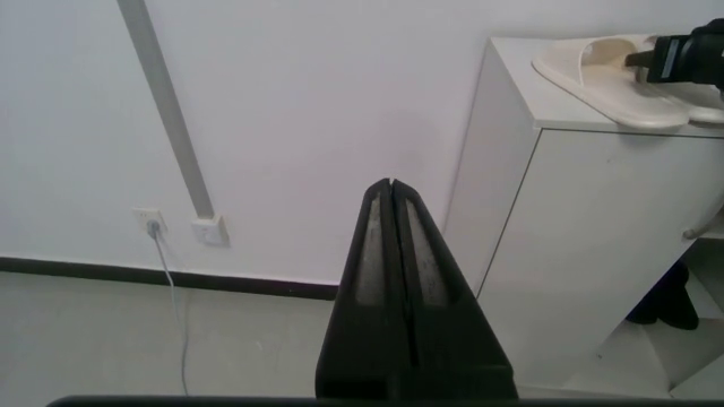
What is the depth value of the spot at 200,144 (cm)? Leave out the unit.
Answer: 66.4
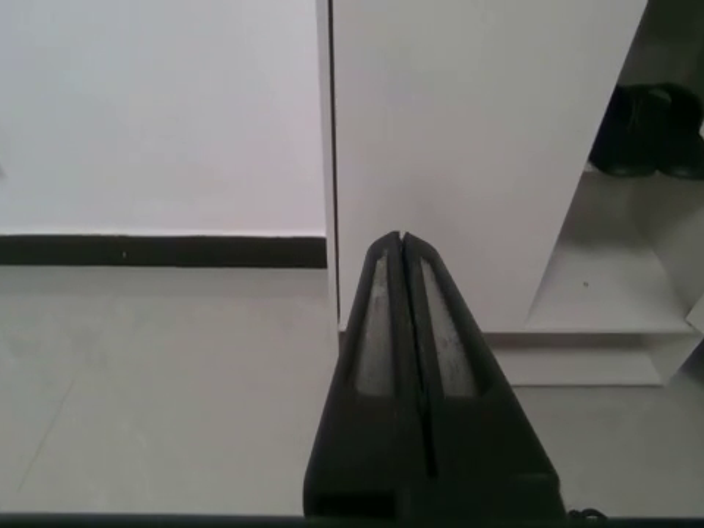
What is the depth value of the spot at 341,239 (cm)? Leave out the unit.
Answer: 44.6
